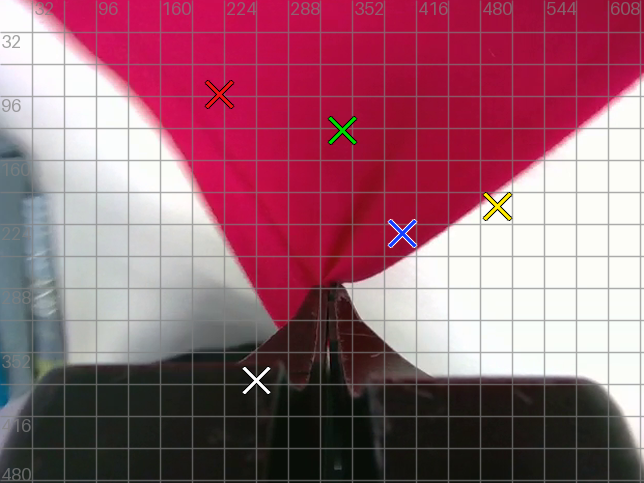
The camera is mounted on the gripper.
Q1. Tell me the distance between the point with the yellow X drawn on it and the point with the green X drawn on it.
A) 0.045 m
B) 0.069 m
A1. B) 0.069 m

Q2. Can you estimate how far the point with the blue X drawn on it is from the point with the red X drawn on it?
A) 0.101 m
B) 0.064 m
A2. A) 0.101 m

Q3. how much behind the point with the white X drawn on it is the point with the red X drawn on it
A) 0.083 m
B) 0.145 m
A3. B) 0.145 m

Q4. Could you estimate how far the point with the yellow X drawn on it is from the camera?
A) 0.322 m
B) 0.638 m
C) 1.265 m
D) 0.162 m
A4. D) 0.162 m

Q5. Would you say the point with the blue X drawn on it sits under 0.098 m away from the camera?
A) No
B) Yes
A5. A) No

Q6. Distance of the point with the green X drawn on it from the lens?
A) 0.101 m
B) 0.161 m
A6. B) 0.161 m

